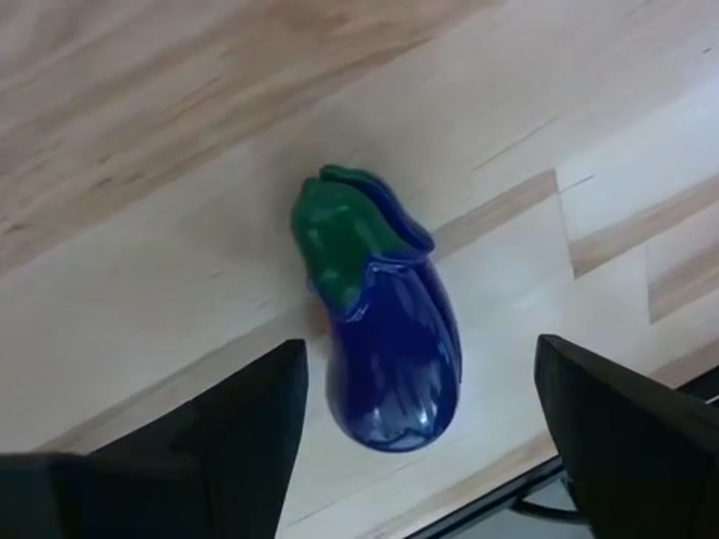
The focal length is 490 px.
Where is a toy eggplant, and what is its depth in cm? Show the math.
Pixel: (385, 337)
Opposite edges: (328, 316), (445, 292)
Apparent size = sqrt((445 - 328)**2 + (316 - 292)**2) = 119 px
Real size ~ 2.8 cm
Depth = focal length * real size / apparent size = 490 * 2.8 / 119 = 11.5 cm
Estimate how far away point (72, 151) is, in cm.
9.1
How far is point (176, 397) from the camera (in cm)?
13.1
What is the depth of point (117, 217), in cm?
10.1
